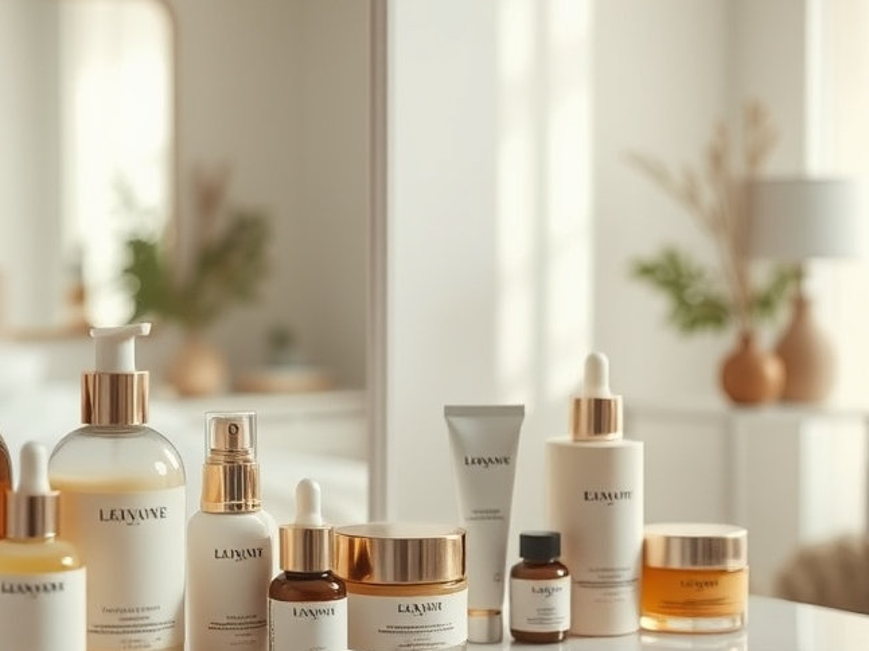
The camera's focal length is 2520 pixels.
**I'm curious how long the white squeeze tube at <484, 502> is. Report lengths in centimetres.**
12.4 centimetres

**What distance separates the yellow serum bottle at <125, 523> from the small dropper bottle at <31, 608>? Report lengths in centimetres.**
8.0 centimetres

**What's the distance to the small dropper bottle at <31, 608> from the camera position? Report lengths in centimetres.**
112.2 centimetres

